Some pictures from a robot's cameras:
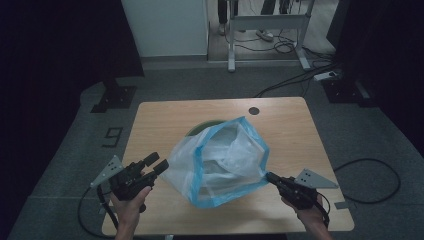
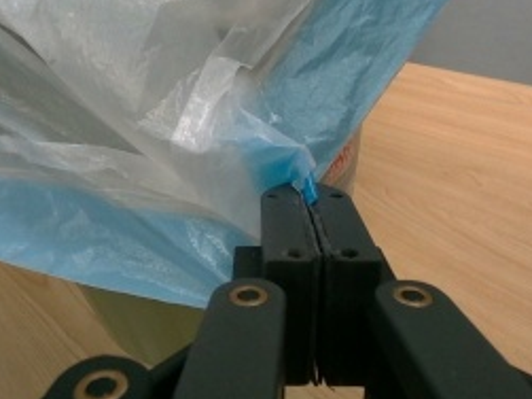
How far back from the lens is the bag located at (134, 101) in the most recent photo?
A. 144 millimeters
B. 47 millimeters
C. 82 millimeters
A
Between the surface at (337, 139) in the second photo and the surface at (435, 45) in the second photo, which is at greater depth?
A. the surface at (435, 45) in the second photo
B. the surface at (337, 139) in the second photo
A
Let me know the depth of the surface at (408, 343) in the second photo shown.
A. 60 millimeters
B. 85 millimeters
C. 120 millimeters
A
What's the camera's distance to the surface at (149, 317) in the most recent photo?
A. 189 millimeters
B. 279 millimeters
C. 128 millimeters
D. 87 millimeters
B
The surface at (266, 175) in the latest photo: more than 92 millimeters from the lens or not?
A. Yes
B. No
A
